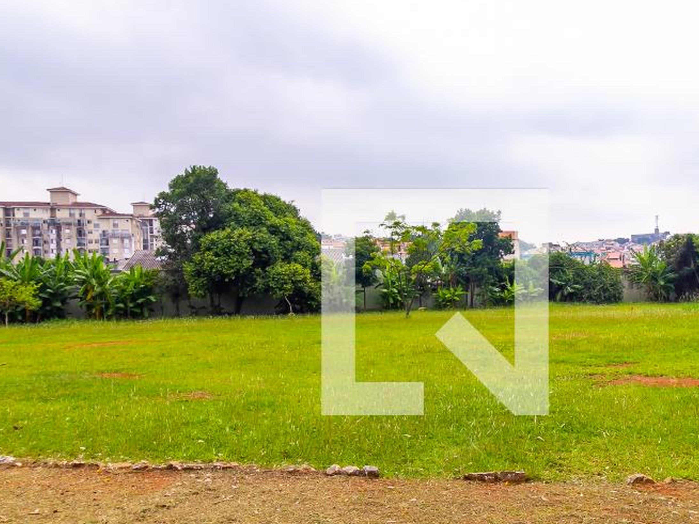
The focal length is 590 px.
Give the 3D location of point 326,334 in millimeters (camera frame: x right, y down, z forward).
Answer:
(-575, 2107, 16953)

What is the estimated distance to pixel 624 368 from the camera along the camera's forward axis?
8.88 meters

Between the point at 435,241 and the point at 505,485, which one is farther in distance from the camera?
the point at 435,241

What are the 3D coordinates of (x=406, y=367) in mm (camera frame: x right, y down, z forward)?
(1009, 1820, 9945)

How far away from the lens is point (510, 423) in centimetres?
584

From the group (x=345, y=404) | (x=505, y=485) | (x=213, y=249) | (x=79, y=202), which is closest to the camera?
(x=505, y=485)

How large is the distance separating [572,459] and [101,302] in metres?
25.4

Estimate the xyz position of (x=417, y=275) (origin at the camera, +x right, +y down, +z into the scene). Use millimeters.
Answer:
(2876, 593, 24093)

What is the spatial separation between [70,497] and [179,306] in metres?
25.6

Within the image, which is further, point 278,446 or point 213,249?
point 213,249

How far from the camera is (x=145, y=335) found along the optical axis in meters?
18.8

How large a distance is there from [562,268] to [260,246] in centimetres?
1682

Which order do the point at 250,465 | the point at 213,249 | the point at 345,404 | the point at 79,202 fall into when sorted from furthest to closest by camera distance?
1. the point at 79,202
2. the point at 213,249
3. the point at 345,404
4. the point at 250,465

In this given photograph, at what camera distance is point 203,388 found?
8.65m

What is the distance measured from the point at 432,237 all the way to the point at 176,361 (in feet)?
38.0

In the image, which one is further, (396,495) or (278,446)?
(278,446)

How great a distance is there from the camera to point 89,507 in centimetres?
415

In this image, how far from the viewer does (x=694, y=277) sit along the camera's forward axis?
3116cm

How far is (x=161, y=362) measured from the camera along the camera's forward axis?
12000 millimetres

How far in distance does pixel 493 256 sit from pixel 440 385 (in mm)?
25042

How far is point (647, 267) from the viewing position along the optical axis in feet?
102

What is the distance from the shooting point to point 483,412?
20.9 feet

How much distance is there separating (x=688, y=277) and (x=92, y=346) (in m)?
30.3
